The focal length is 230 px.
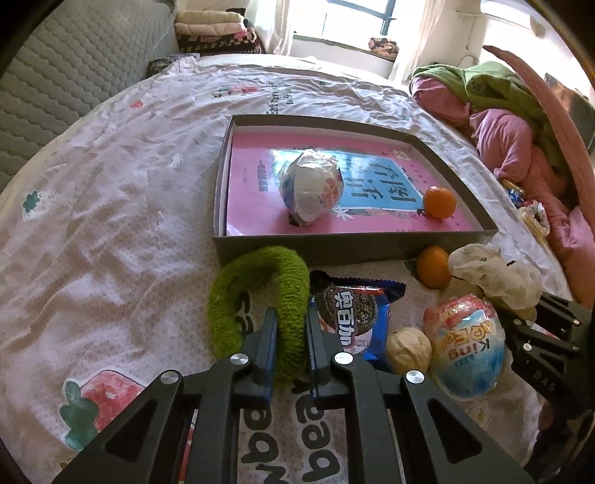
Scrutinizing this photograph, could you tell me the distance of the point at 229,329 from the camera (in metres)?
0.123

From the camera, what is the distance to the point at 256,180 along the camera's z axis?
0.222 metres

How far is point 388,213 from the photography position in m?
0.216

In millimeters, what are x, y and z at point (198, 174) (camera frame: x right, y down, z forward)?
(-102, -86, 218)

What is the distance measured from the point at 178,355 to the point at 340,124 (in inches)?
13.54

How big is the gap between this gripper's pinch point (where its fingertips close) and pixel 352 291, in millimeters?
38

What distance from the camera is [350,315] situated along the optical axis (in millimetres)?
129

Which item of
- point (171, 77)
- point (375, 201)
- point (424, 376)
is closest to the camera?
point (424, 376)

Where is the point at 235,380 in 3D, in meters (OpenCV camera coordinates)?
(-0.020, 0.043, 0.069)

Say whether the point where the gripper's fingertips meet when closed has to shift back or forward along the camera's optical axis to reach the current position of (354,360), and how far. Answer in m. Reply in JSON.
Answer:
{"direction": "back", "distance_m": 0.054}

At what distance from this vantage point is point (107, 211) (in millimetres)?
166

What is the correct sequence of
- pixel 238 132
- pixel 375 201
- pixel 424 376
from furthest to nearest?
pixel 238 132 > pixel 375 201 > pixel 424 376

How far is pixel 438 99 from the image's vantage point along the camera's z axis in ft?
2.022

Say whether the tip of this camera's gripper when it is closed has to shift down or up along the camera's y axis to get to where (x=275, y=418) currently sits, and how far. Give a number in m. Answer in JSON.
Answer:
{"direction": "down", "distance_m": 0.054}

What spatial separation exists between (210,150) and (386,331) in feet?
0.866

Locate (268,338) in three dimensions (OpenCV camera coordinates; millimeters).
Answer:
(-11, 35, 93)

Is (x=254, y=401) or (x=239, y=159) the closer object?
(x=254, y=401)

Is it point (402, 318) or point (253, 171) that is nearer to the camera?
point (402, 318)

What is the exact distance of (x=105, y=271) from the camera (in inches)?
5.36

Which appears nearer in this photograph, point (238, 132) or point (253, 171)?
point (253, 171)

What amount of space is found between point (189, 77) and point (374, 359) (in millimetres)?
786

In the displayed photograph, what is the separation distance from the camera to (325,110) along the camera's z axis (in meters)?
0.392

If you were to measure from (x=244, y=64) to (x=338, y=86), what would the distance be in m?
0.393

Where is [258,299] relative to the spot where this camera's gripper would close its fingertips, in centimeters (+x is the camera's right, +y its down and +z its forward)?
(-2.4, -0.5, 2.1)

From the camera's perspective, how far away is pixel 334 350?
0.086 meters

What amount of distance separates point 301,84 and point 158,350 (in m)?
0.651

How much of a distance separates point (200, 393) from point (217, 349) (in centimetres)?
5.7
